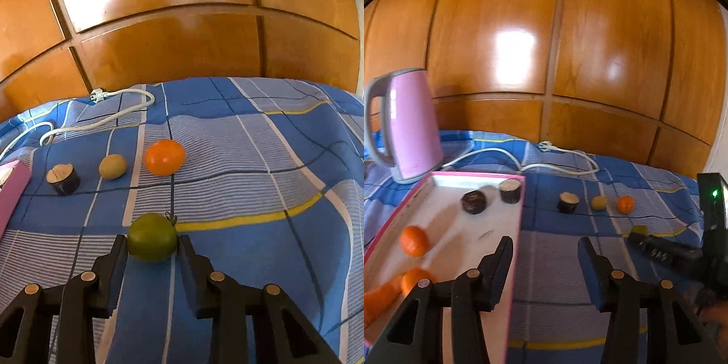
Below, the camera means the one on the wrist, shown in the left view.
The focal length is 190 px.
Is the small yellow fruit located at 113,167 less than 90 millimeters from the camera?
nope

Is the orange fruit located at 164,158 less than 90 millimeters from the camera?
nope

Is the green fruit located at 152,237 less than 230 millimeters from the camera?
yep

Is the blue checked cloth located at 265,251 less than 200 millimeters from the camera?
yep

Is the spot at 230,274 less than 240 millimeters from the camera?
yep

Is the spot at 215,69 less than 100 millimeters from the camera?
nope

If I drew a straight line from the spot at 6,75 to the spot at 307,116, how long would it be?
About 630 millimeters apart.

